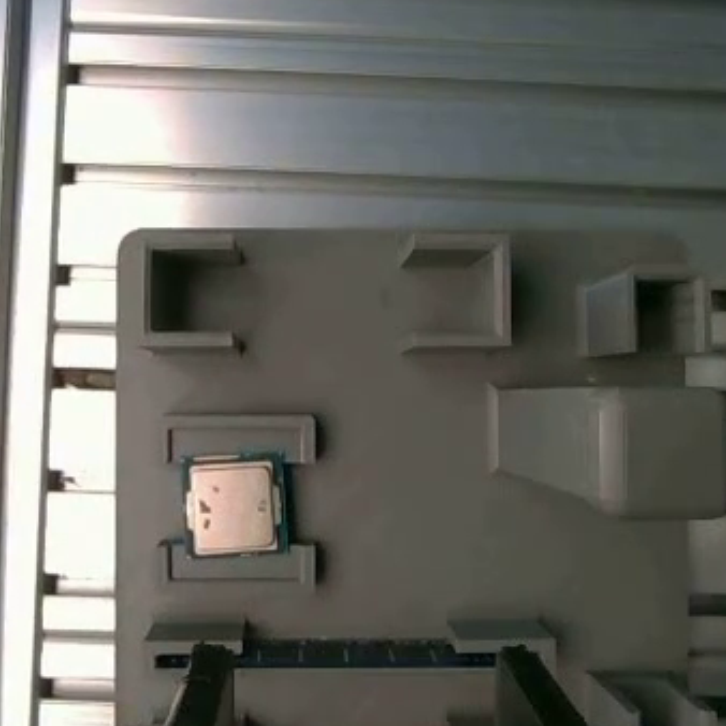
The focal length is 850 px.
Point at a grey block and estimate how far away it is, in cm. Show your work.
Location: (641, 452)
Edge pixels: (610, 387), (610, 514)
Size in the image = 514 - 387 = 127 px
Actual size ~ 2.8 cm
Depth = focal length * actual size / size in the image = 850 * 2.8 / 127 = 18.7 cm
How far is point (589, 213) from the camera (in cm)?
33.4
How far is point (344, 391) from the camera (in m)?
0.323
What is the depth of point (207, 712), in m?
0.115
